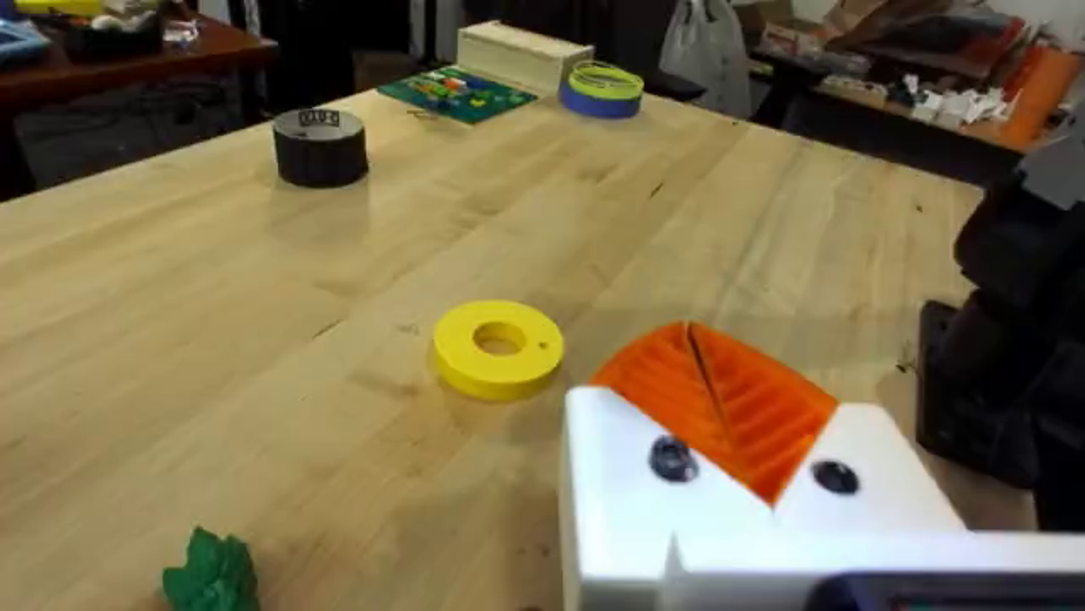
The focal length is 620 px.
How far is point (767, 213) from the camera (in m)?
0.682
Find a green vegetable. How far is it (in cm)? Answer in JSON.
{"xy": [212, 584], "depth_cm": 25.7}
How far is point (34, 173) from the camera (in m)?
2.310
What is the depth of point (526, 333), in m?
0.430
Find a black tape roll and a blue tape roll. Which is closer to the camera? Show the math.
Black tape roll: at (317, 134), depth ≈ 58.9 cm
Blue tape roll: at (607, 109), depth ≈ 86.3 cm
Depths: 58.9 < 86.3
Answer: black tape roll
